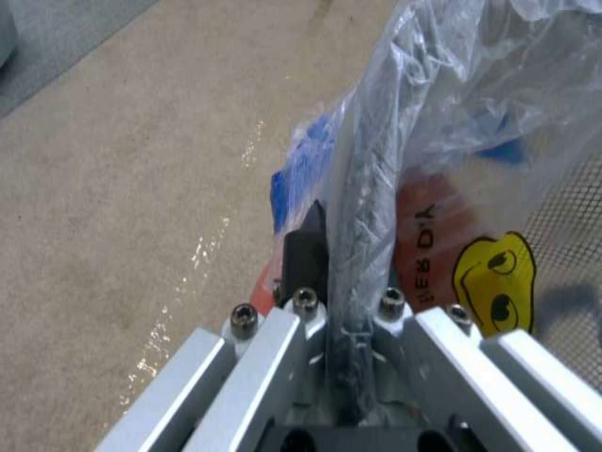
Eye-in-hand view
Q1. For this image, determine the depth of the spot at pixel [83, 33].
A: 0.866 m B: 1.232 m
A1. A: 0.866 m

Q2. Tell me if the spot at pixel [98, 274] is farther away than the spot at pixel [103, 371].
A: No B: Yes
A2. B: Yes

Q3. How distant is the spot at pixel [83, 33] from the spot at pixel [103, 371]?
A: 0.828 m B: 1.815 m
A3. A: 0.828 m

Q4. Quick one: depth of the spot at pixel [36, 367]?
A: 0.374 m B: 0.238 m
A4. A: 0.374 m

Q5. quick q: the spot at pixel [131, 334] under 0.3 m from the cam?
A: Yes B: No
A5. B: No

